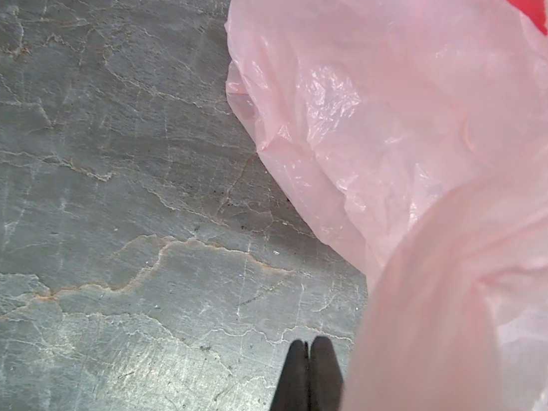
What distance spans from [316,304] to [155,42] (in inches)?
7.54

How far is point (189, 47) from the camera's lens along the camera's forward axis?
0.22 meters

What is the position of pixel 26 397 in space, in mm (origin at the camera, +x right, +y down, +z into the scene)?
(-128, 93, 200)

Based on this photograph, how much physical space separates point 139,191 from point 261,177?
0.07 m

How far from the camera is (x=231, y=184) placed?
22.3cm

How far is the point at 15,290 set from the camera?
0.656 ft

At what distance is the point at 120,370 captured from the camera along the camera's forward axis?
20.9 centimetres

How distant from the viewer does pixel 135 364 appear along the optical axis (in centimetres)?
21.0

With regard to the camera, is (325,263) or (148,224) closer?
(148,224)

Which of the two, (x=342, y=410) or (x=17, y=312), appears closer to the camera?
(x=342, y=410)

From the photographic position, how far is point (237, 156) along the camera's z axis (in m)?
0.22

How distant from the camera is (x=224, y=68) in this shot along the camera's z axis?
0.22m

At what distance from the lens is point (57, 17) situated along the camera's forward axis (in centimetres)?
20.6

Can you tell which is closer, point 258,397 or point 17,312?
point 17,312

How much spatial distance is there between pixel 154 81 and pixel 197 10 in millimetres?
54

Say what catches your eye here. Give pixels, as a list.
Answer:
- bag [403,96]

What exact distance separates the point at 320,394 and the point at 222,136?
0.17m

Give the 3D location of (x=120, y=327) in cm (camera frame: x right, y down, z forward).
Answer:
(-8.6, 6.4, 20.9)
